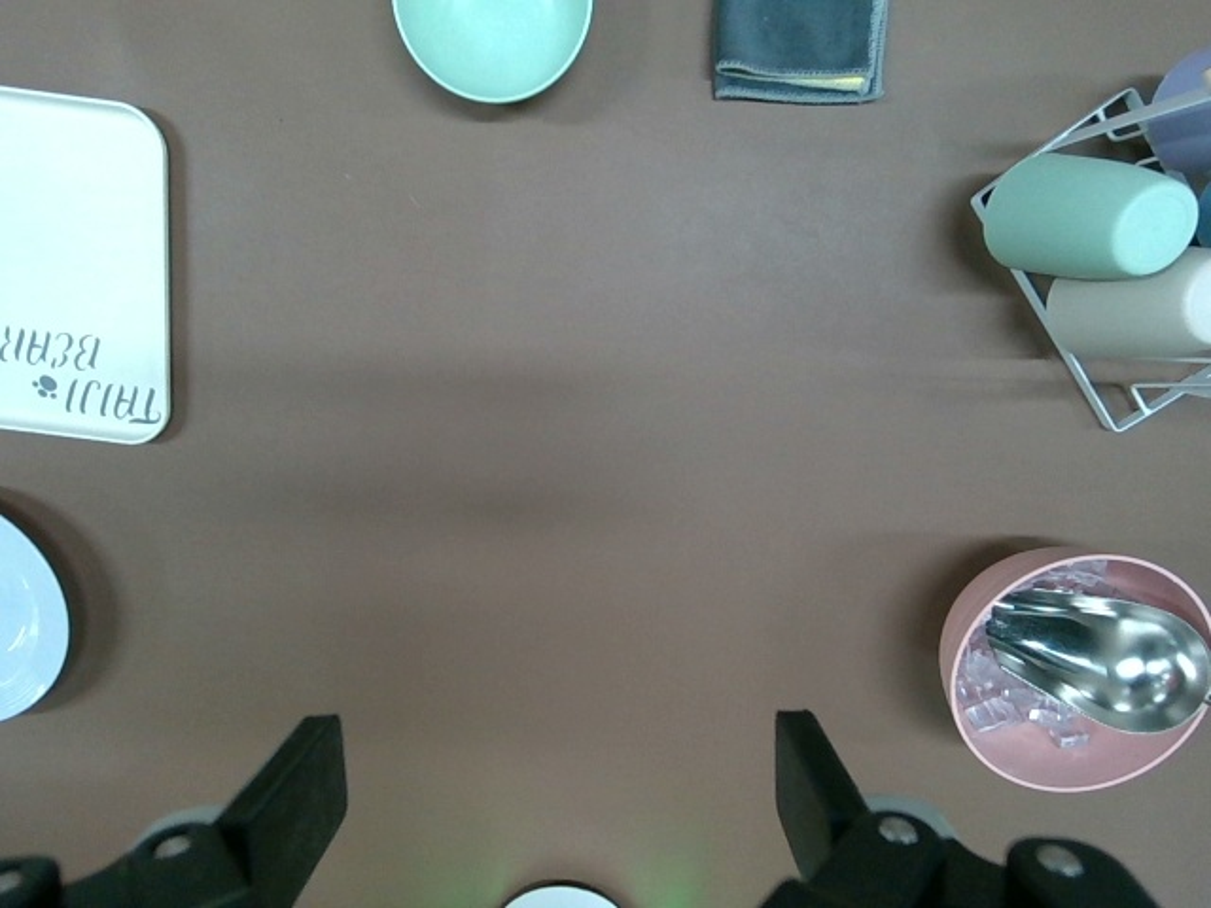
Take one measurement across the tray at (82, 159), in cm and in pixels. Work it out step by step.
Physical size ≈ 26.5 cm
Edge pixels: (85, 99), (85, 437)
Apparent size = 437 - 99 = 338 px
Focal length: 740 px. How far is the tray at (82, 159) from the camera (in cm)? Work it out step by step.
Distance = focal length · physical size / apparent size = 740 · 26.5 / 338 = 58.0 cm
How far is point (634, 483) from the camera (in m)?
0.61
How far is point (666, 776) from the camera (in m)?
0.67
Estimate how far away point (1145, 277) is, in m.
0.44
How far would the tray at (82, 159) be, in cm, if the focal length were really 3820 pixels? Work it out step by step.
Distance = focal length · physical size / apparent size = 3820 · 26.5 / 338 = 299.5 cm
